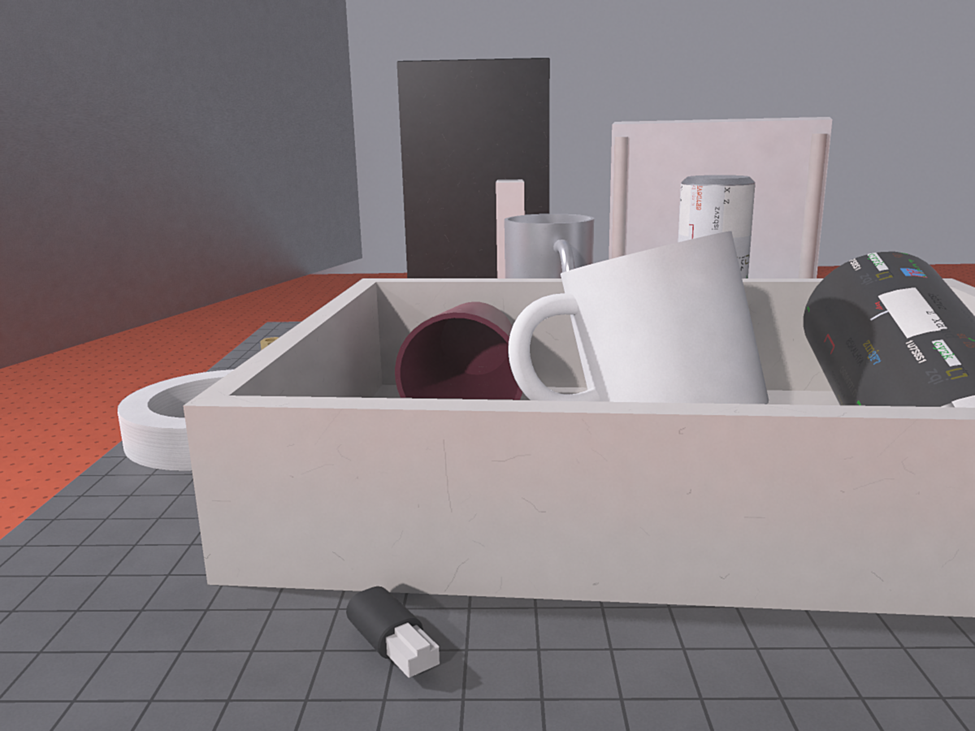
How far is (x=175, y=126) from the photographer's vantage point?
12.368 feet

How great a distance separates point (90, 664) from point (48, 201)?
3399 millimetres

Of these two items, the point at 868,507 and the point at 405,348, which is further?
the point at 405,348

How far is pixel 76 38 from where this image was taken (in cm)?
321.8

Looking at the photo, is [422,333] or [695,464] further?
[422,333]

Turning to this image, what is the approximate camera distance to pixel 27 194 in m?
3.07

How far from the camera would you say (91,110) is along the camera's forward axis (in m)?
3.31

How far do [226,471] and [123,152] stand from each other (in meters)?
3.67

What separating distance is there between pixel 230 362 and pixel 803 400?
419 mm

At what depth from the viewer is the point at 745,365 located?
356mm

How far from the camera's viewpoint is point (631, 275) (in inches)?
13.66

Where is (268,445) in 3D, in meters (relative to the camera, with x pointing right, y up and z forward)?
(-0.081, -0.030, 0.293)

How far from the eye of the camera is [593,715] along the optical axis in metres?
0.24

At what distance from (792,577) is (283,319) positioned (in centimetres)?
362.7

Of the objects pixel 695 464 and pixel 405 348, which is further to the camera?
pixel 405 348

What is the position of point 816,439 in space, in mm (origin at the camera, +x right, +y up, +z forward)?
(113, -25, 270)

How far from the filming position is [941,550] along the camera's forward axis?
0.908ft
